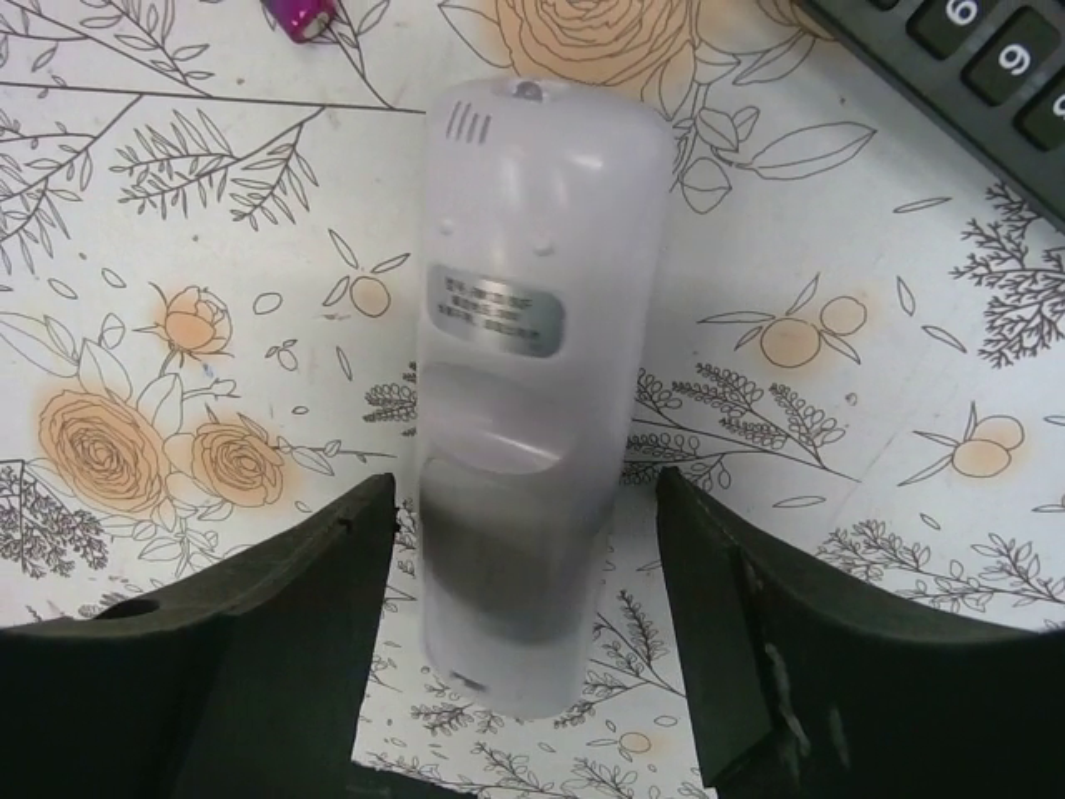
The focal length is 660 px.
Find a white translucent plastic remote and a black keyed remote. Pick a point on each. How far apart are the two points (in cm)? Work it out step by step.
White translucent plastic remote: at (526, 250), depth: about 10.5 cm
Black keyed remote: at (982, 67), depth: about 9.0 cm
Offset in the image plane: about 6.7 cm
Depth offset = 10.5 - 9.0 = 1.5 cm
Total distance = sqrt(offset in the image plane^2 + depth offset^2) = sqrt(6.7^2 + 1.5^2) = 6.9 cm
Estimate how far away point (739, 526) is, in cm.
11.0
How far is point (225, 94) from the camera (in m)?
0.13
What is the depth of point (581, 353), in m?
0.11
